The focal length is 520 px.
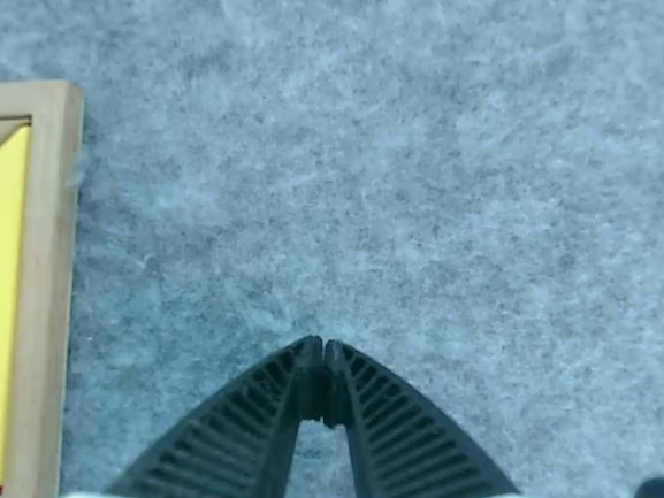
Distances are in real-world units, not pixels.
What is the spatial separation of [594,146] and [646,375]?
0.199ft

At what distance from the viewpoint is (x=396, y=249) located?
0.459ft

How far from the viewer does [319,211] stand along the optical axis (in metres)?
0.14

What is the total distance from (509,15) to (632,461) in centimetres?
12.3

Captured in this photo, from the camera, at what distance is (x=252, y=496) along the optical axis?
8.0 cm

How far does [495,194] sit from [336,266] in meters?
0.05

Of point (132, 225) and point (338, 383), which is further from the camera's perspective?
point (132, 225)

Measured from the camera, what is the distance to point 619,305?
5.13 inches

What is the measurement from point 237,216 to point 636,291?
0.11 metres

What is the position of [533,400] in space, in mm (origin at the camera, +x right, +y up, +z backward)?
(51, -38, -129)

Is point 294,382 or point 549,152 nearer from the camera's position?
point 294,382

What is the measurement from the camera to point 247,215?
0.478 ft

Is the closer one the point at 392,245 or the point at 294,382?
the point at 294,382

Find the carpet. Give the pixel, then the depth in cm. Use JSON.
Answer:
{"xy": [493, 150], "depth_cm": 14.1}

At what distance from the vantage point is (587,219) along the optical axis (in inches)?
5.30

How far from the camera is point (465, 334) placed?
0.440ft

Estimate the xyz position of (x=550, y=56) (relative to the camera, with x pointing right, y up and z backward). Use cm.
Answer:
(6.1, 5.3, -14.3)

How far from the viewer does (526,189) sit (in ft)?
0.45
